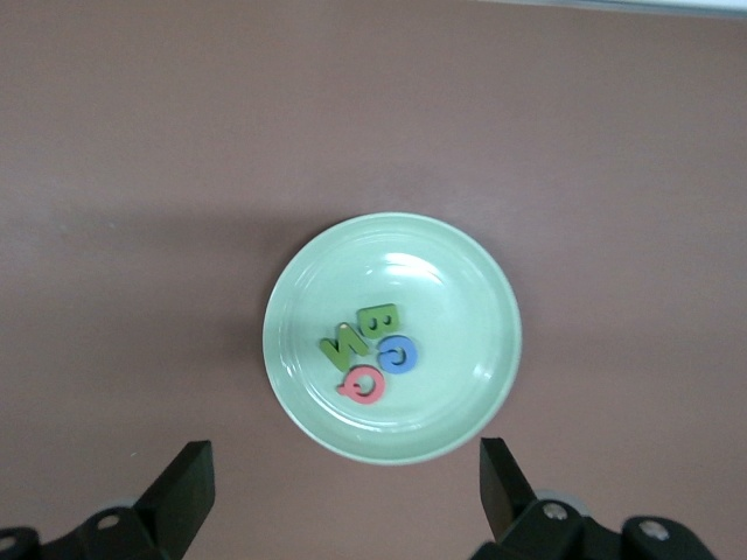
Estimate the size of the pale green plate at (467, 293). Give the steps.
True size ≈ 20.0 cm
Edge pixels: (263, 338), (521, 338)
Size in the image = 521 − 263 = 258 px
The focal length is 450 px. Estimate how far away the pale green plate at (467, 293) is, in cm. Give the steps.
Distance from the camera = focal length × true size / size in the image = 450 × 20.0 / 258 = 34.9 cm
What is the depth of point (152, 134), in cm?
34.4
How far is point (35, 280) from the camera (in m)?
0.354
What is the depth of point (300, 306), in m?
0.355
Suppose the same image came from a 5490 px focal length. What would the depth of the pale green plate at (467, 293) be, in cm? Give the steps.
Distance from the camera = focal length × true size / size in the image = 5490 × 20.0 / 258 = 425.6 cm
